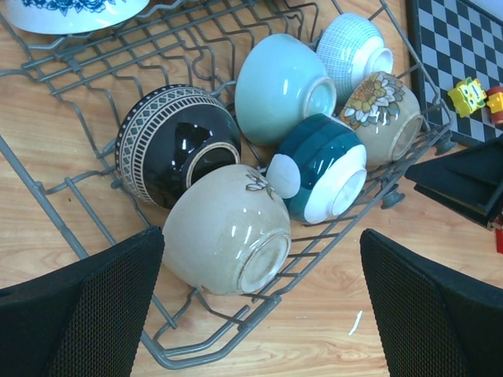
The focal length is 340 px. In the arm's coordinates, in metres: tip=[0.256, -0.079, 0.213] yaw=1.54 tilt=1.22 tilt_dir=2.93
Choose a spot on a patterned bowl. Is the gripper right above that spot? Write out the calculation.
Patterned bowl: at (60, 17)
Spot straight below the gripper: (191, 258)
Offset right in the picture ~ -0.114 m
Offset up in the picture ~ 0.173 m
Picture right, in the arm's axes = (cos(yaw), sin(yaw)) = (cos(1.54), sin(1.54)) = (0.031, 1.000)
Picture up, in the arm's axes = (-sin(yaw), cos(yaw)) = (-1.000, 0.031)
Move = offset right * picture right + offset up * picture up = -0.114 * (0.031, 1.000) + 0.173 * (-1.000, 0.031) = (-0.177, -0.109) m
Target = tip + move = (0.256, -0.079) + (-0.177, -0.109) = (0.079, -0.188) m
Distance to move = sqrt((-0.177)**2 + (-0.109)**2) = 0.208 m
Lined up (within 0.02 m)? 0.208 >= 0.02, so no
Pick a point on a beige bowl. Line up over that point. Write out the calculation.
Beige bowl: at (226, 228)
Spot straight below the gripper: (191, 258)
Offset right in the picture ~ 0.019 m
Offset up in the picture ~ 0.022 m
Picture right, in the arm's axes = (cos(yaw), sin(yaw)) = (cos(1.54), sin(1.54)) = (0.031, 1.000)
Picture up, in the arm's axes = (-sin(yaw), cos(yaw)) = (-1.000, 0.031)
Move = offset right * picture right + offset up * picture up = 0.019 * (0.031, 1.000) + 0.022 * (-1.000, 0.031) = (-0.021, 0.020) m
Target = tip + move = (0.256, -0.079) + (-0.021, 0.020) = (0.235, -0.059) m
Distance to move = sqrt((-0.021)**2 + 0.020**2) = 0.029 m
Lined up before moving (within 0.02 m)? 0.029 >= 0.02, so no
